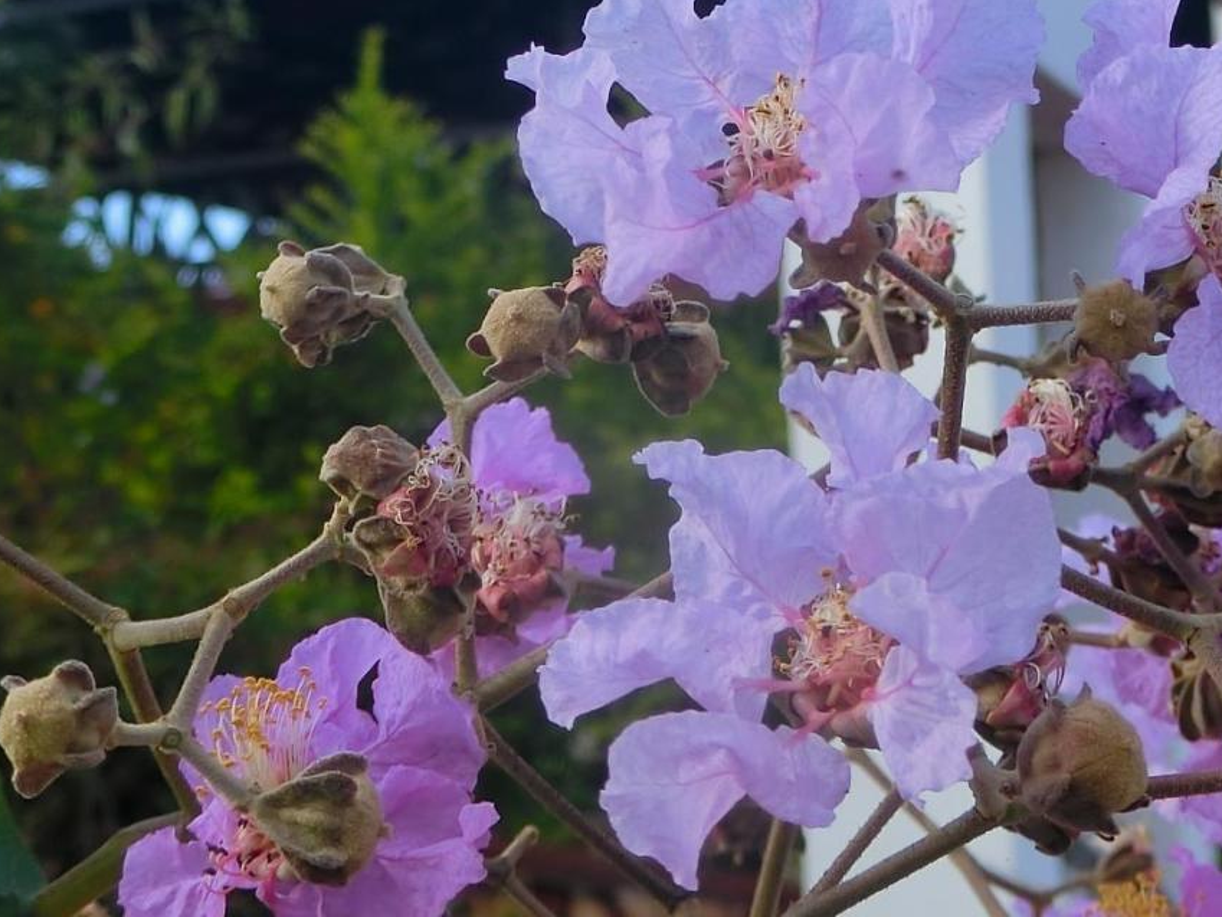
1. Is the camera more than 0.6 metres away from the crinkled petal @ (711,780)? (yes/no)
no
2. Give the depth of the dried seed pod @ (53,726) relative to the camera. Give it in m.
0.306 metres
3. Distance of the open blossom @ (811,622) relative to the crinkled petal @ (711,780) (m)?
0.023 metres
